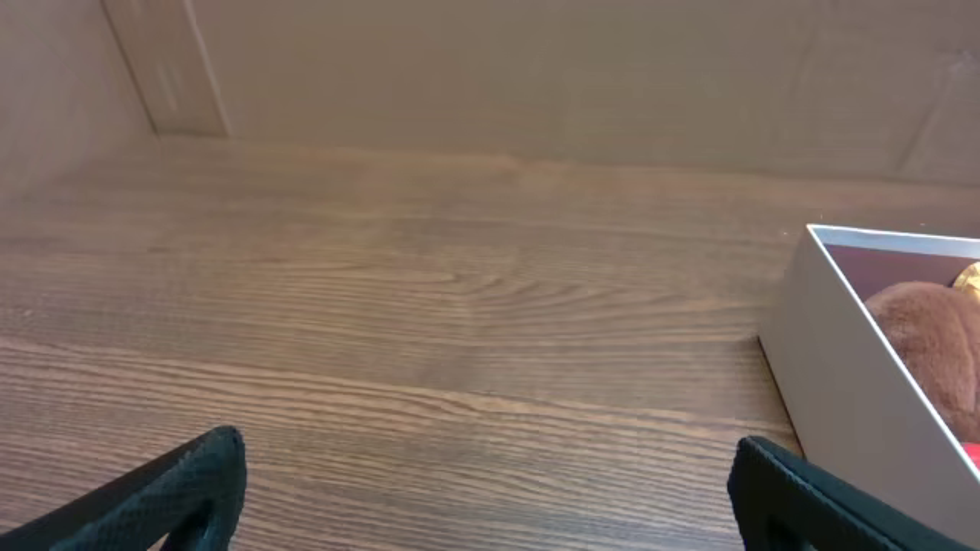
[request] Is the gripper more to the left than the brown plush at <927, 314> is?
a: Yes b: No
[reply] a
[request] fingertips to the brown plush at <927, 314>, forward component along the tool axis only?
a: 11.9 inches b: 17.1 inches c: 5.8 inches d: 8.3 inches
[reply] c
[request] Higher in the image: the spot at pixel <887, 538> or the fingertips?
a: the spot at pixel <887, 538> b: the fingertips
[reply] b
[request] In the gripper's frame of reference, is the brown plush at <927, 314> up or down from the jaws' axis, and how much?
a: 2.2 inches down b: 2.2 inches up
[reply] a
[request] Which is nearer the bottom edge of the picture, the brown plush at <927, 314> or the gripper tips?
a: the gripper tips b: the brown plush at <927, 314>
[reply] a
